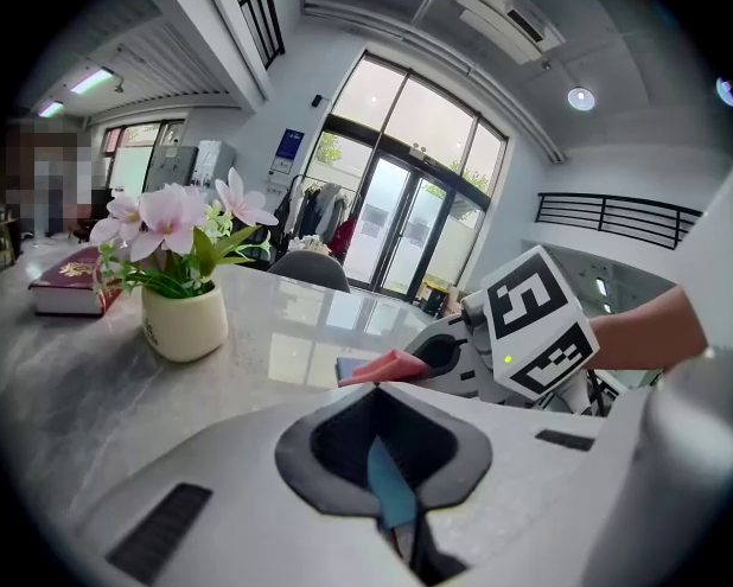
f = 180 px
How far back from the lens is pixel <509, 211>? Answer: Roughly 302.2 centimetres from the viewpoint.
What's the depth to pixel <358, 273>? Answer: About 330.9 centimetres.
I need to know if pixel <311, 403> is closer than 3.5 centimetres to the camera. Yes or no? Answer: no
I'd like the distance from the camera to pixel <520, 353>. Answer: Roughly 8.0 centimetres.
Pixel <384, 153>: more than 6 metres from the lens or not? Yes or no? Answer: no
